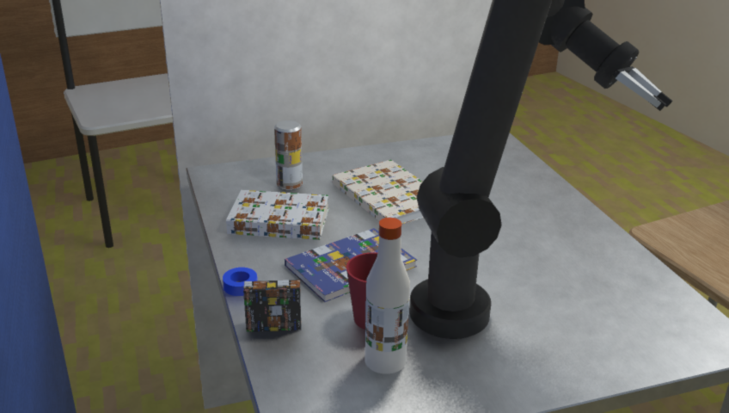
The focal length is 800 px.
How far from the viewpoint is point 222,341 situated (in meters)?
2.05

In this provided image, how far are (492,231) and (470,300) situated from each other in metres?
0.14

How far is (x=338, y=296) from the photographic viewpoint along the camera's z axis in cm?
130.4

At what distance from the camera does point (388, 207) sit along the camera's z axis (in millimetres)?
1525

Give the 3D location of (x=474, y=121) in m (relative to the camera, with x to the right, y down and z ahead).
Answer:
(0.148, -0.114, 1.081)

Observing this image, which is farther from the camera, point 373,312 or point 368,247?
point 368,247

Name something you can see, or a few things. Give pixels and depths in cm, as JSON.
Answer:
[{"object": "box", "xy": [272, 305], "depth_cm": 120.0}, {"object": "can", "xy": [288, 155], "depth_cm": 158.0}, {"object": "bottle", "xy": [387, 303], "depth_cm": 108.2}]

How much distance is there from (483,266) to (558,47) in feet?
1.31

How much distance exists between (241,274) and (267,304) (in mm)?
152

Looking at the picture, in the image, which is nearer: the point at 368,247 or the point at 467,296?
the point at 467,296

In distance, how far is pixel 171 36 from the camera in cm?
164.9

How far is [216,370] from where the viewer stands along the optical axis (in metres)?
2.09

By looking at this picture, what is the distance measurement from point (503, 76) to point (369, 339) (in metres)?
0.41

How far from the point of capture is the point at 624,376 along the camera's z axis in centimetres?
114.5

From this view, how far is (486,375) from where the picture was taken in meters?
1.14

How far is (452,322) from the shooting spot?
1.20m

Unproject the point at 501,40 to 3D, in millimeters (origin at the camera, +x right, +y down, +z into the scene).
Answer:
(176, -212, 1029)

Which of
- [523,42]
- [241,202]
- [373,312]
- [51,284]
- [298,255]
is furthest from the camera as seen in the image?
[51,284]
